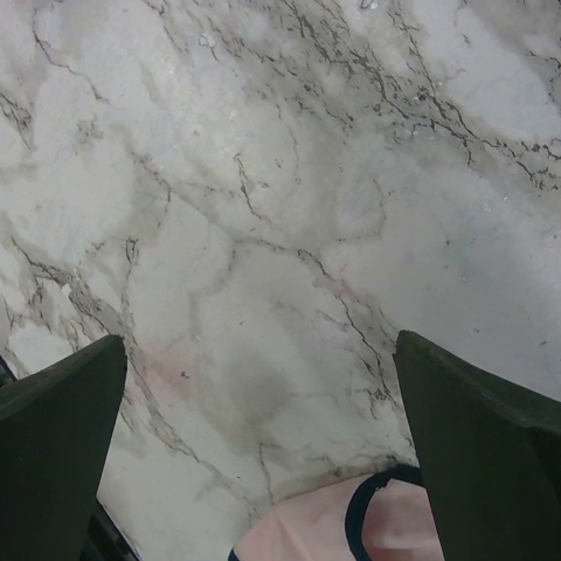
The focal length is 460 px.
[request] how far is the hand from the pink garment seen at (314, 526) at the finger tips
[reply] 11.0 cm
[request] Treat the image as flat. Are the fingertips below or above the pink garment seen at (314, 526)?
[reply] above
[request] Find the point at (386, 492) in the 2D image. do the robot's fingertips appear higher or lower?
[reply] higher
